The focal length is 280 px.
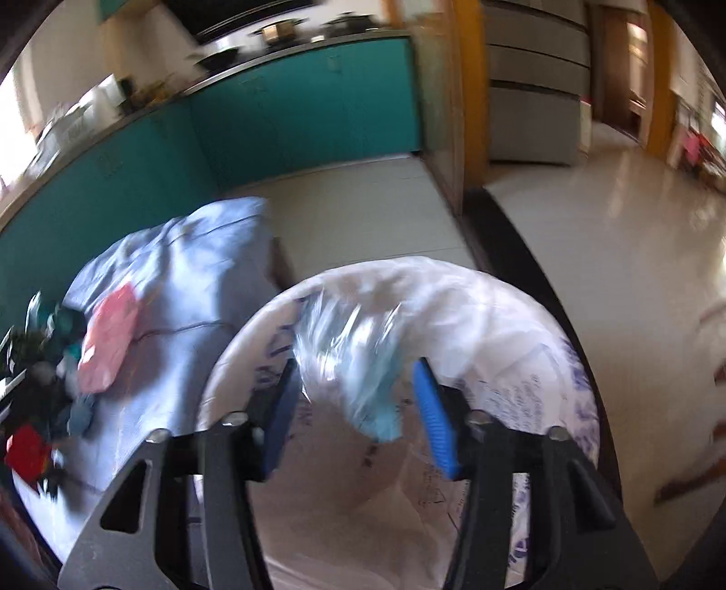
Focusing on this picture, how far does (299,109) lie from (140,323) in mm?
1413

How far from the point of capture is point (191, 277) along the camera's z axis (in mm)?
282

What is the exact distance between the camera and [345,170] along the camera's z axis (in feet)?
5.001

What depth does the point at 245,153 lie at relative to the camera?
1.374 meters

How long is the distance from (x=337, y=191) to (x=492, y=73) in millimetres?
1035

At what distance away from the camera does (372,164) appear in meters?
1.529

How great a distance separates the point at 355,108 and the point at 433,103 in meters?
0.463

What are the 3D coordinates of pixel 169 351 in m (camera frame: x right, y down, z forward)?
(-0.179, 0.053, 0.215)

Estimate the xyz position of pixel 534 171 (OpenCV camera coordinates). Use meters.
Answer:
(1.055, -0.748, 1.319)

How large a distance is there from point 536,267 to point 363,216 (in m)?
0.733

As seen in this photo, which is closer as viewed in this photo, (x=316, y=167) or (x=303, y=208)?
(x=303, y=208)

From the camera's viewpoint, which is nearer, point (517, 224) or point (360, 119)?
point (517, 224)

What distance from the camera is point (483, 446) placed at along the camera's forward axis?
0.061 metres

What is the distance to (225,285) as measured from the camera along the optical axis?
26.1 cm

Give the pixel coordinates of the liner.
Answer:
(499,318)

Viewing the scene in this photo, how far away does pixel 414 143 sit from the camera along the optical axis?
4.598 ft

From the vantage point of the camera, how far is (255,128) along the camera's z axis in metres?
1.267

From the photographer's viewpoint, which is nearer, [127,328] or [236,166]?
[127,328]
